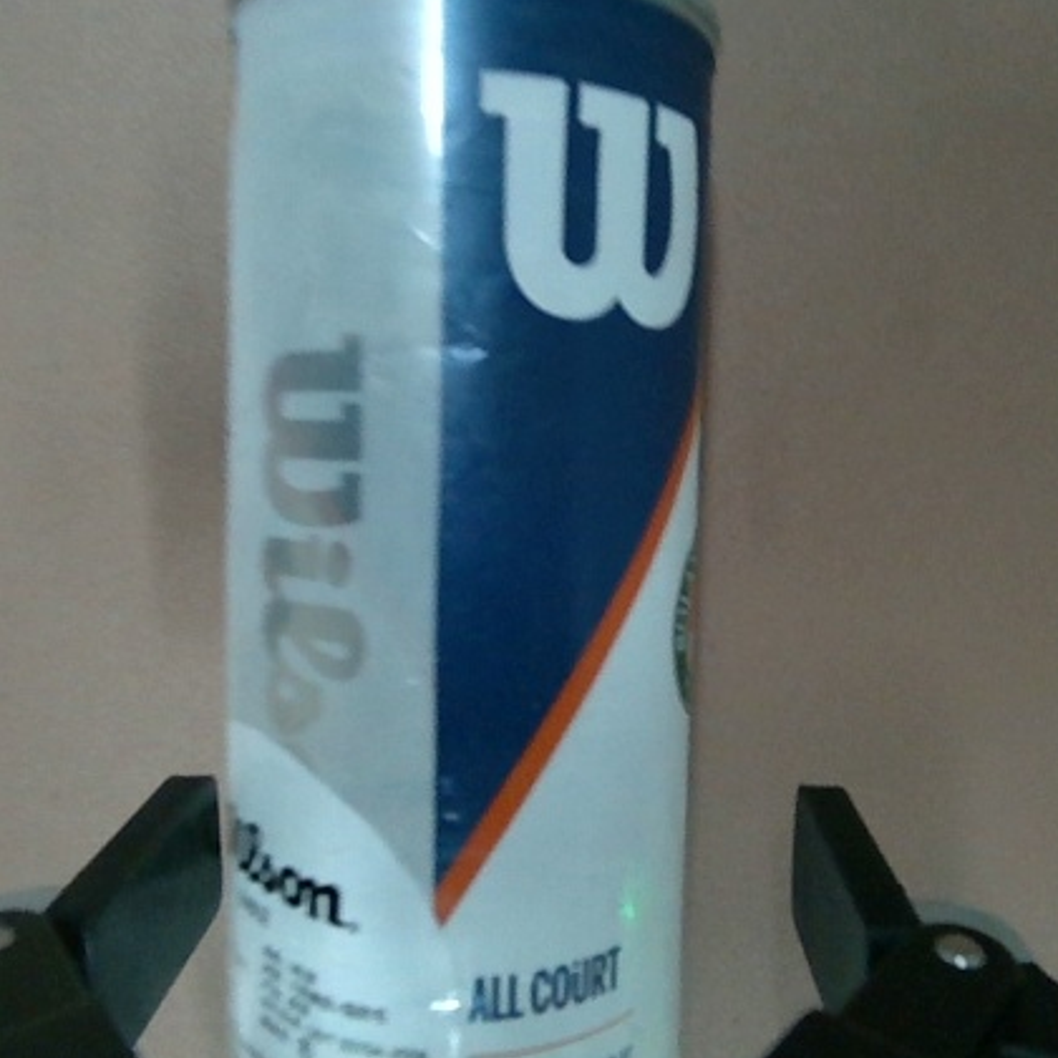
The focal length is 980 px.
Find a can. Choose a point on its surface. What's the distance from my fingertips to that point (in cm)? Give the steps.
Where the fingertips would meet: at (508, 841), depth ≈ 16.4 cm
Can: at (469, 144), depth ≈ 12.1 cm
Forward = object depth − fingertip depth = 12.1 − 16.4 = -4.3 cm
Right of the fingertips ≈ -0.2 cm
Down from the fingertips ≈ -10.3 cm
Straight-line distance = √(forward² + right² + down²) = √((-4.3)² + (-0.2)² + (-10.3)²) = 11.2 cm
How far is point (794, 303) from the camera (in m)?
0.200
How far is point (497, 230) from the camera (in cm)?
12.2
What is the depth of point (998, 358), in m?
0.203
